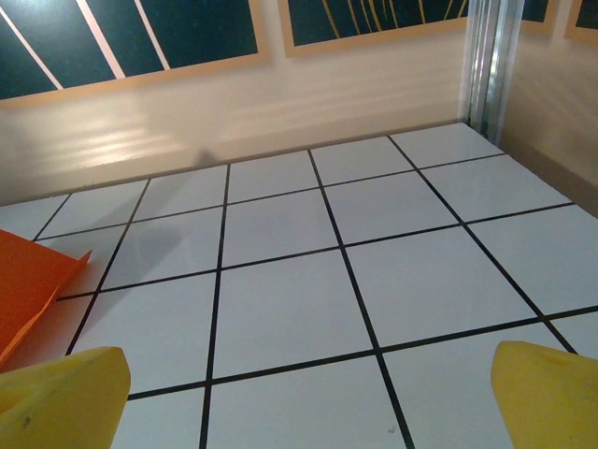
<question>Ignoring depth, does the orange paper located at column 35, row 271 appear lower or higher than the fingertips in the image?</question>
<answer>Higher.</answer>
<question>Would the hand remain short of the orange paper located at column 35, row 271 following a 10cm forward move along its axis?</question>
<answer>Yes.</answer>
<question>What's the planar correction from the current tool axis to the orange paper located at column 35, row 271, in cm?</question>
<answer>left 21.1, down 8.7</answer>
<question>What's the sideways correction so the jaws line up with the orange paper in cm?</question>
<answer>left 21.1</answer>
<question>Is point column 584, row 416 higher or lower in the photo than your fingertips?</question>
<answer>Lower.</answer>
